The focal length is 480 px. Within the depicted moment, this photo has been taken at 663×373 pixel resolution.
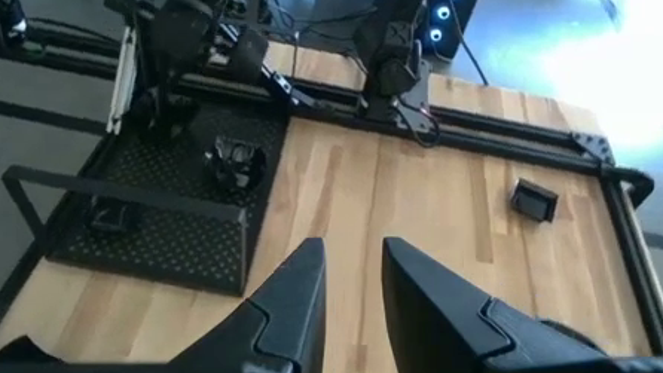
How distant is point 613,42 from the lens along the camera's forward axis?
286.9 centimetres

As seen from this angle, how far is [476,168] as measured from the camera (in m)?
0.75

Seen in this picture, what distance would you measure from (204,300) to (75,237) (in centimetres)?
17.8

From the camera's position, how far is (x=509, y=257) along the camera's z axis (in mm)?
646

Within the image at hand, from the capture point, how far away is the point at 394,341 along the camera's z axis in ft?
0.33

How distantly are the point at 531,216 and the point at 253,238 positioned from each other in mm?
392

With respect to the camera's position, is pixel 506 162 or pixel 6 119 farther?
pixel 6 119

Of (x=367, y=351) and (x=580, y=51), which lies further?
(x=580, y=51)

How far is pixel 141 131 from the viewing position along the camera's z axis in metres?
0.69

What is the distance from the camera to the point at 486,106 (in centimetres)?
83.9

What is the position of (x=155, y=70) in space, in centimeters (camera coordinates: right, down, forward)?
(-26.2, -17.2, 70.9)

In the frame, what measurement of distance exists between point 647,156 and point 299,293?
8.425 feet

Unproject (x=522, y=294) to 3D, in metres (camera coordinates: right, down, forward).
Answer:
(0.238, 0.135, 0.611)

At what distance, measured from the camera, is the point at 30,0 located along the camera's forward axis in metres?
2.21

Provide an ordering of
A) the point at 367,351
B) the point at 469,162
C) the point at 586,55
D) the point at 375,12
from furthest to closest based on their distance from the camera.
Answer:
the point at 586,55 > the point at 469,162 > the point at 375,12 > the point at 367,351

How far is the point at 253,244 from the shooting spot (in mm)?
601

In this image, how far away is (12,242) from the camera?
143.0cm

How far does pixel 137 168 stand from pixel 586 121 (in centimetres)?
74.2

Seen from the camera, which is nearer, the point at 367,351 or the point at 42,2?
the point at 367,351

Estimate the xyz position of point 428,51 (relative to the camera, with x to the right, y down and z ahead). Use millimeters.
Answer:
(474, -661, 2374)

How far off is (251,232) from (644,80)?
2.77 m

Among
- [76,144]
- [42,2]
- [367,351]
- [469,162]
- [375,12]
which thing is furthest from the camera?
[42,2]

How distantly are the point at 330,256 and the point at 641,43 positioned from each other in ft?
10.14
